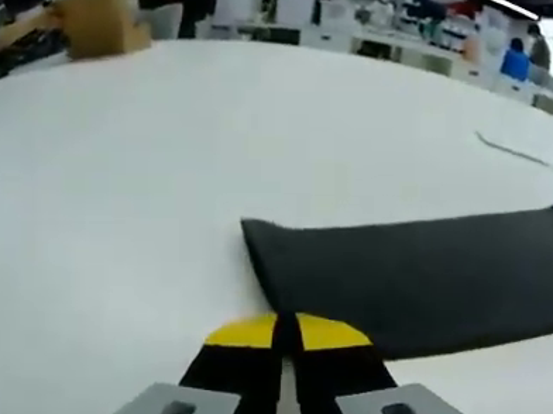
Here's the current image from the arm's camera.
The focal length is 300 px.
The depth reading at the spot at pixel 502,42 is 1.609 meters.
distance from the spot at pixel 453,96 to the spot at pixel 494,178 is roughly 0.417 meters
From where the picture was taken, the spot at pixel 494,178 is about 0.275 meters away.
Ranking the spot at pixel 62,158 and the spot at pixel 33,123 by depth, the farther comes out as the spot at pixel 33,123.
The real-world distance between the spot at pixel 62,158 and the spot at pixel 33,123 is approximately 0.194 meters.
